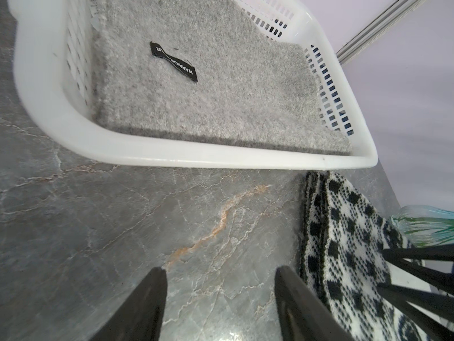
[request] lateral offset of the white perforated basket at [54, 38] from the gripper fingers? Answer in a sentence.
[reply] The lateral shift required before the jaws line up with the white perforated basket at [54, 38] is 72 mm to the left.
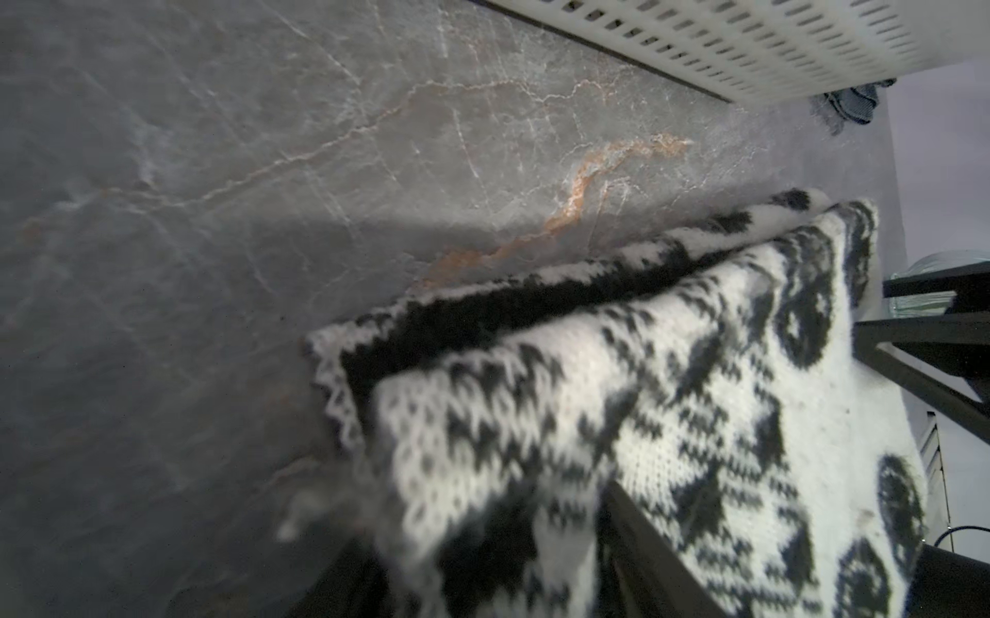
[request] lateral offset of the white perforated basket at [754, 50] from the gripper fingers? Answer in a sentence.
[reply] The lateral shift required before the jaws line up with the white perforated basket at [754, 50] is 112 mm to the right.
